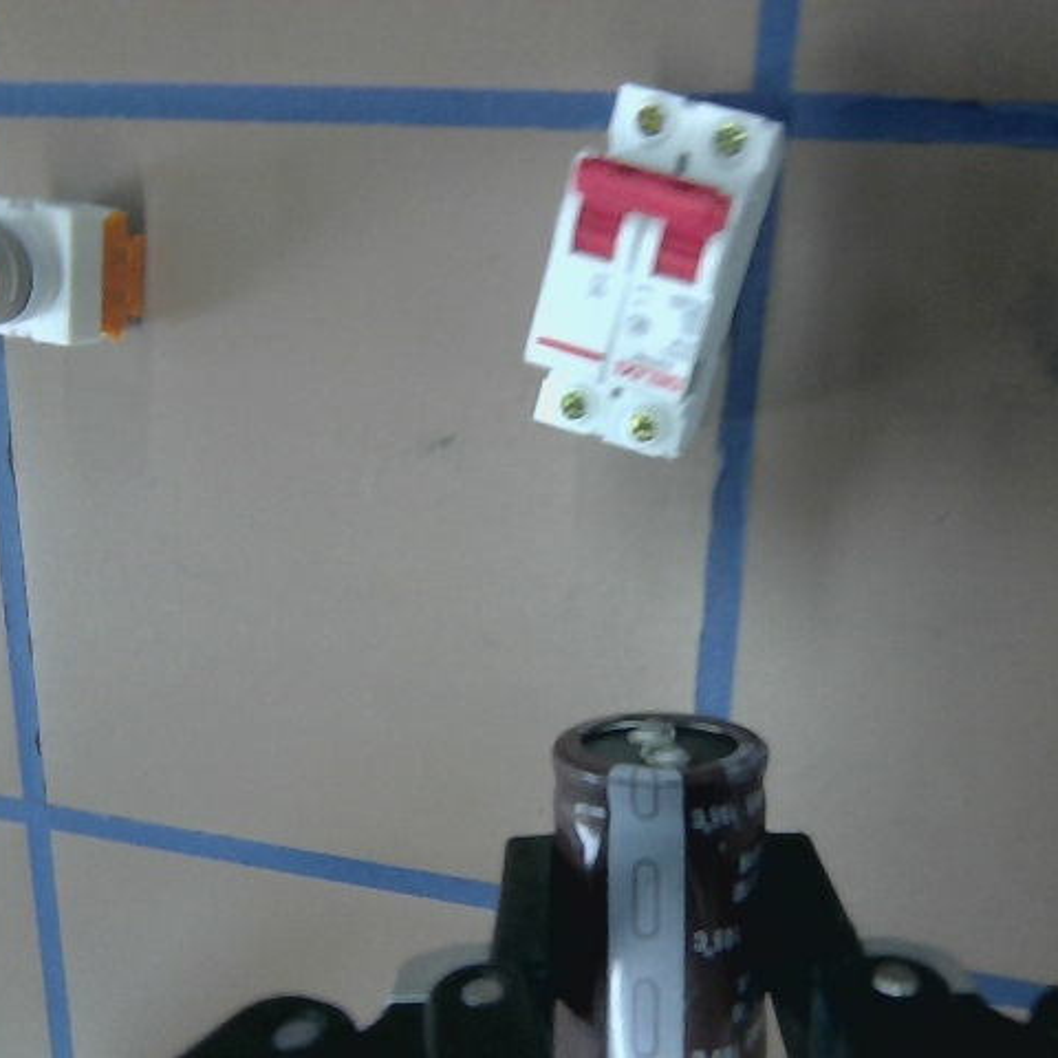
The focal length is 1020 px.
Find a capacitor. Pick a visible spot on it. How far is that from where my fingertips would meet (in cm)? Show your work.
Where the fingertips would meet: at (655, 898), depth ≈ 16.0 cm
Capacitor: at (662, 805), depth ≈ 13.0 cm
Ahead = object depth − fingertip depth = 13.0 − 16.0 = -3.0 cm
Right of the fingertips ≈ -0.1 cm
Down from the fingertips ≈ -2.3 cm
Distance = √(ahead² + right² + down²) = √((-3.0)² + (-0.1)² + (-2.3)²) = 3.8 cm
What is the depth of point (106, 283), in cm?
29.2
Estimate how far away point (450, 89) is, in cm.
27.5
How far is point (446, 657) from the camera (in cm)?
31.6
